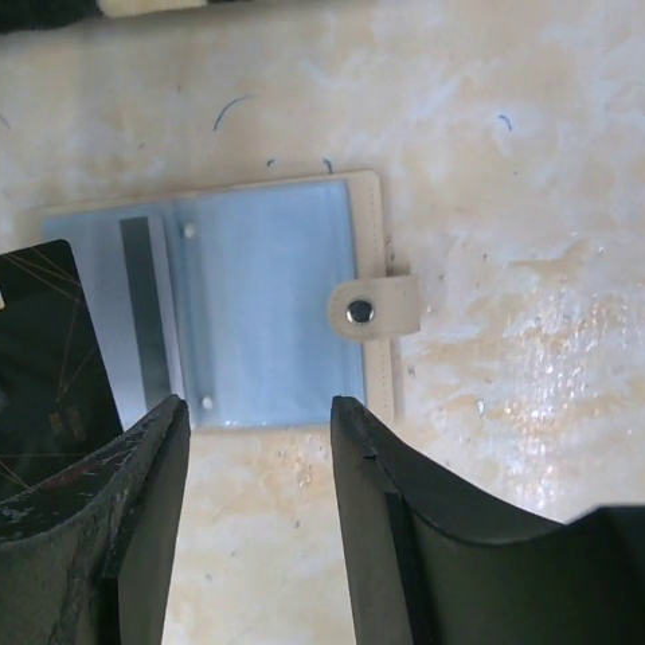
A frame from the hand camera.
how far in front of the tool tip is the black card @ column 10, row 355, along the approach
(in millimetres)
28
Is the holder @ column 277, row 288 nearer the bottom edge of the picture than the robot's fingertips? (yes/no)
no
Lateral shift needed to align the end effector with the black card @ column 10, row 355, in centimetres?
8 left
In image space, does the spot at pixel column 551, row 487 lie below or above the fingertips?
below
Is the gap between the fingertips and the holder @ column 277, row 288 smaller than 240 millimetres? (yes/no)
yes
